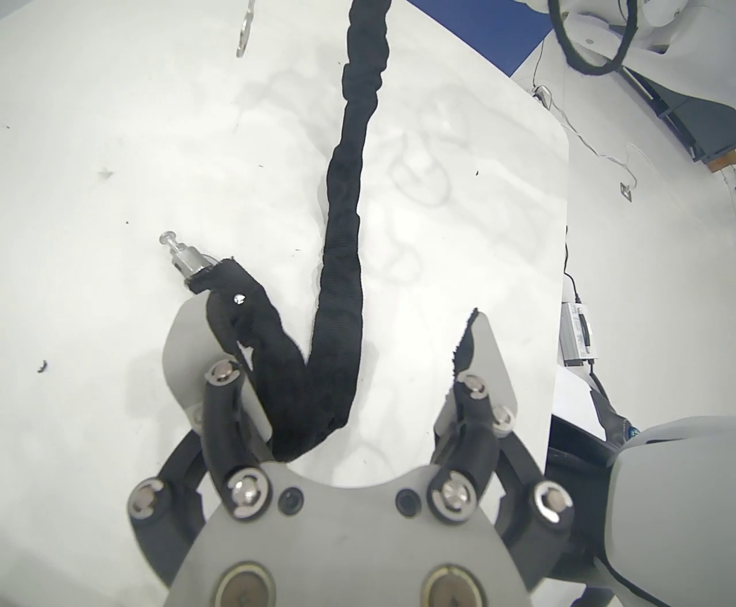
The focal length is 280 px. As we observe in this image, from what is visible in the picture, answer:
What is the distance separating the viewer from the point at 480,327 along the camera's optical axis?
4.27 inches

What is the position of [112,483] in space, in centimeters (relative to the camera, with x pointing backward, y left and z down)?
(-13.6, 12.8, 9.4)

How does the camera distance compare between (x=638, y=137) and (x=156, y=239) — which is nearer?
(x=156, y=239)

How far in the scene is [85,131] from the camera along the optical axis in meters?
0.178

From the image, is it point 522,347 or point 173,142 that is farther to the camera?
point 522,347

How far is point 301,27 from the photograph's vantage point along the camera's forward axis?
0.281 meters

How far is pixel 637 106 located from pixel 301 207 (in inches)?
164.68

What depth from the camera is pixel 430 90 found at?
322 mm

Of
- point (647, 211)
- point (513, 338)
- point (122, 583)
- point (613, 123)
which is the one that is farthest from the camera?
point (613, 123)

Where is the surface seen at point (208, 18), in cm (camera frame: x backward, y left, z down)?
(-24.3, 14.0, -28.4)

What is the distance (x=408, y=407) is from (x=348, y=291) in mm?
98

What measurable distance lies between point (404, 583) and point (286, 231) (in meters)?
0.205

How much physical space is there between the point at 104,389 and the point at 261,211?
151 millimetres

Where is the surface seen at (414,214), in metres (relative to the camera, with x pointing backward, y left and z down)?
(-0.259, -0.060, -0.089)

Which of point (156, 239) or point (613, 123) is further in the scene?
point (613, 123)

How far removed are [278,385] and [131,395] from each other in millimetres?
82

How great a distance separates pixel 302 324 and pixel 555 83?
285.2cm

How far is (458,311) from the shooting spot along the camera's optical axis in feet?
0.809

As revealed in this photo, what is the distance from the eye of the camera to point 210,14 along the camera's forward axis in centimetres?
24.5

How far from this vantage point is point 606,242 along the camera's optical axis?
153.8 centimetres

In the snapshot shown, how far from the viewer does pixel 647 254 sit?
5.571 ft

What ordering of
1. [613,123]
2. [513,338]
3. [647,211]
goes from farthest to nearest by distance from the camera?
[613,123] → [647,211] → [513,338]

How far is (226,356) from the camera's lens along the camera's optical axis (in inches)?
3.45
